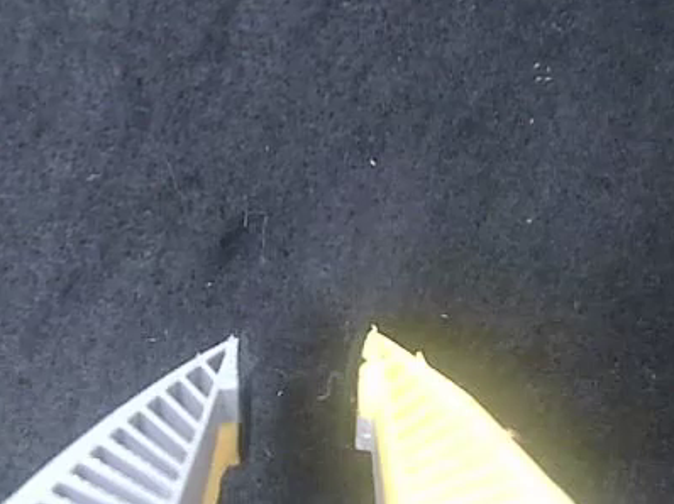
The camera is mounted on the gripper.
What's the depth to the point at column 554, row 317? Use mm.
Roughly 139 millimeters
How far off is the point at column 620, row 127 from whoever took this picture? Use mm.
Roughly 140 millimeters
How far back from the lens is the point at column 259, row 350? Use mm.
Roughly 139 millimeters
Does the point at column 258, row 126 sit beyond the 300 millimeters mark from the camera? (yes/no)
No
